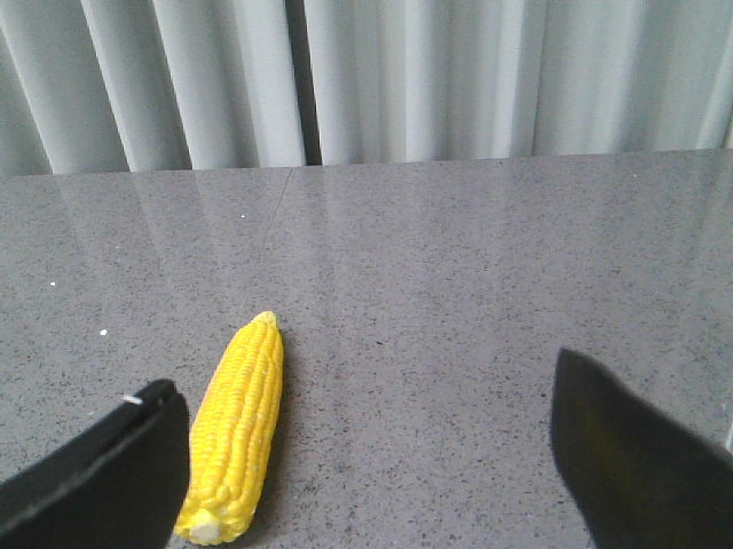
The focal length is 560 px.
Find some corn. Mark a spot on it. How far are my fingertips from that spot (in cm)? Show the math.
Where the fingertips would meet: pixel (377, 415), depth ≈ 11.7 cm
Corn: pixel (233, 429), depth ≈ 31.6 cm
Ahead = object depth - fingertip depth = 31.6 - 11.7 = 19.9 cm
Right of the fingertips ≈ -7.5 cm
Down from the fingertips ≈ 6.2 cm
Straight-line distance = √(ahead² + right² + down²) = √(19.9² + (-7.5)² + 6.2²) = 22.2 cm
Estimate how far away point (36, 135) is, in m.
0.764
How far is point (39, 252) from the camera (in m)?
0.595
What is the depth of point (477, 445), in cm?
35.6
